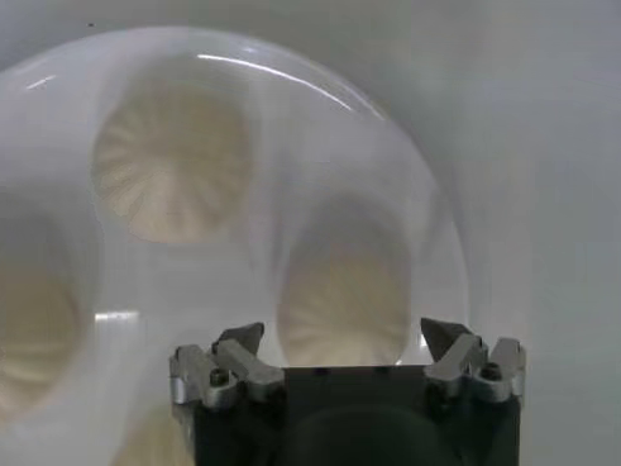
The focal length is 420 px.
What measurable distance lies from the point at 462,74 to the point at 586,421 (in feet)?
0.873

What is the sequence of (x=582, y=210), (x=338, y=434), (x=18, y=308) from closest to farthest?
(x=338, y=434) → (x=18, y=308) → (x=582, y=210)

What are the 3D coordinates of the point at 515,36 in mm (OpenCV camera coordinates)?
(143, -137, 283)

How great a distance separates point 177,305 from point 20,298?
79 mm

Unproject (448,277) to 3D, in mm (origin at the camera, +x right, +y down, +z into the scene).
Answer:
(86, 28, 256)

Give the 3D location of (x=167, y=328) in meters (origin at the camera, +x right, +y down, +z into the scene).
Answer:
(-0.084, 0.056, 0.249)

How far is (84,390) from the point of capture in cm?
24.2

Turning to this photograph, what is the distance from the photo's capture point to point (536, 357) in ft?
0.938

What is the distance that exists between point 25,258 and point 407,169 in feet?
0.723

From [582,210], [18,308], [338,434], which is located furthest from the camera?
[582,210]

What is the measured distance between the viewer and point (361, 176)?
0.254 m

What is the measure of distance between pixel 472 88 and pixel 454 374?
0.205m

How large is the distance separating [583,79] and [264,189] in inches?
9.57

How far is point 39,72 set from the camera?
21.8 cm

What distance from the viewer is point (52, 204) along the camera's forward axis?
23.4 cm

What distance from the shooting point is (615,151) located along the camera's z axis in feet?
0.966

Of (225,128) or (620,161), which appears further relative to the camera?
(620,161)

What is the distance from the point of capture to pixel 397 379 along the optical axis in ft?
0.519

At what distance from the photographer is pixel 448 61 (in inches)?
10.88

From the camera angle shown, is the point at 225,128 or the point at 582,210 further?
the point at 582,210

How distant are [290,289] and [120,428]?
0.127 meters

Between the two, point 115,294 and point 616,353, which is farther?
point 616,353

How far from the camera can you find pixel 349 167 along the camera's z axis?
0.830ft
